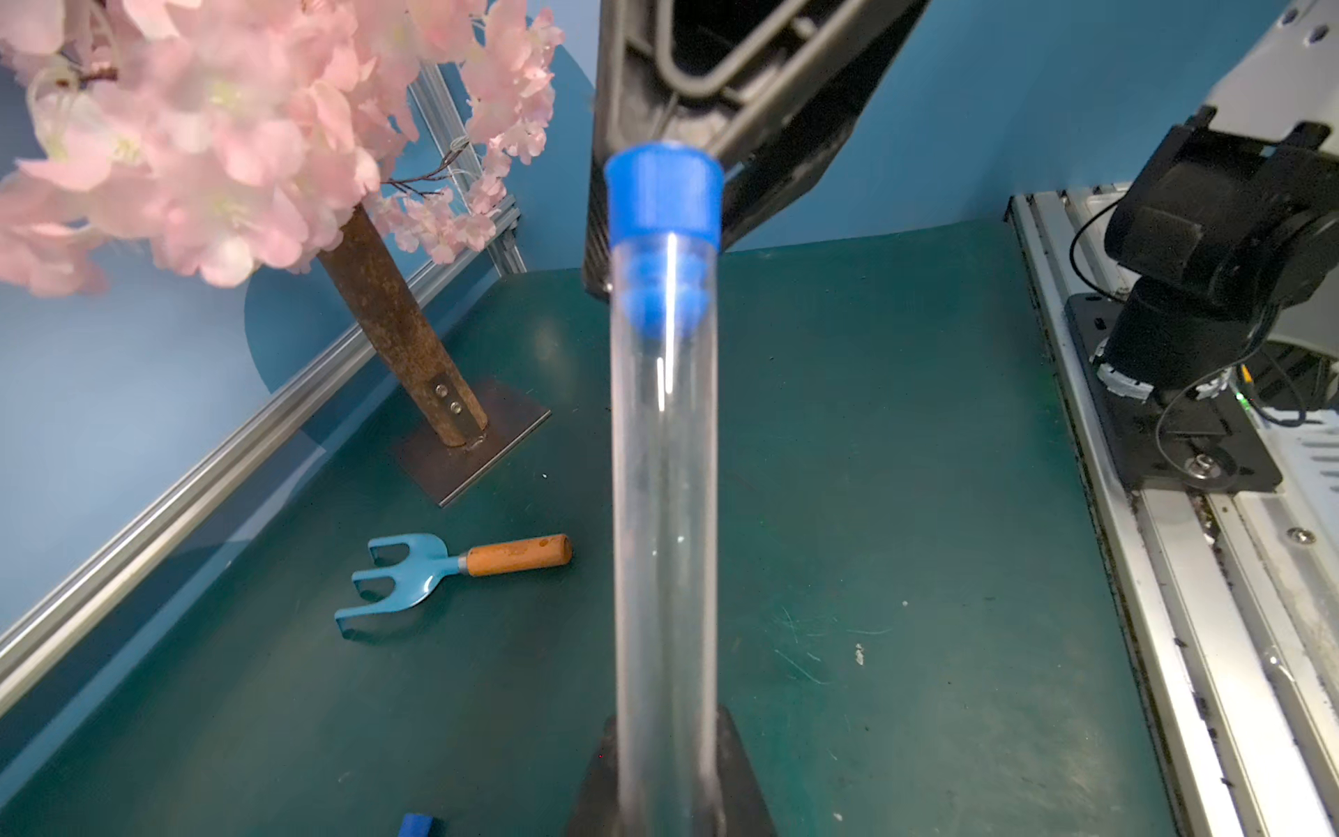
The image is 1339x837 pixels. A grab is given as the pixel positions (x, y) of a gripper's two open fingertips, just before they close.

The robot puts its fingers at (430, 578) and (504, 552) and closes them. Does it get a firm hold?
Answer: No

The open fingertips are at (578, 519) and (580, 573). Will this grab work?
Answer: No

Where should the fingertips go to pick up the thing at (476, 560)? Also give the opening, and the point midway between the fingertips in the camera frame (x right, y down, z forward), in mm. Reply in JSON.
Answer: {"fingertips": [[400, 629], [446, 534]], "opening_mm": 76, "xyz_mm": [-185, 93, 366]}

